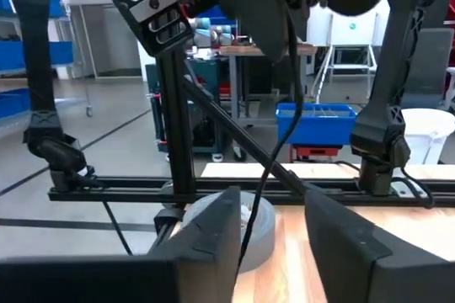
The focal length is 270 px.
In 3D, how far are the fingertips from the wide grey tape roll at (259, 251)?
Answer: Distance from the claw tips to the wide grey tape roll at (259, 251) is estimated at 0.276 m.
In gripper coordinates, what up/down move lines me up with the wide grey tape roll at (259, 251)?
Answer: The up/down move of the end effector in its own frame that lines it up with the wide grey tape roll at (259, 251) is 0.193 m down.
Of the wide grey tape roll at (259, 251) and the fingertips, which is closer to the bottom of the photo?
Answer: The wide grey tape roll at (259, 251) is closer to the bottom edge than the fingertips.
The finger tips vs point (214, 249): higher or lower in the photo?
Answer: In the photo, the finger tips appear higher than point (214, 249).
